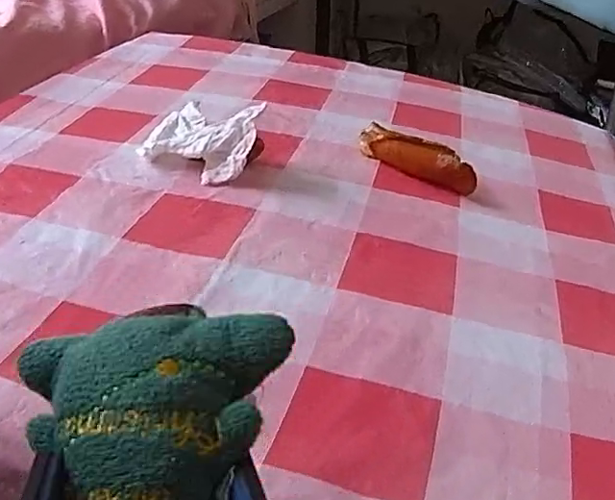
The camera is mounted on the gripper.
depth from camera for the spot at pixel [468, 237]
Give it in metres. Approximately 0.329 metres
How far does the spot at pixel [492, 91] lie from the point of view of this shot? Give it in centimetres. Approximately 145.2 centimetres
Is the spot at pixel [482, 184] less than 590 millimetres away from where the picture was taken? Yep
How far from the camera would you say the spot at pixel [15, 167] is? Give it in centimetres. Approximately 34.9 centimetres
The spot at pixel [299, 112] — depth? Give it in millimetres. Approximately 456 millimetres
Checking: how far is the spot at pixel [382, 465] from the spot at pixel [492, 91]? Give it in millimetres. Approximately 1426 millimetres
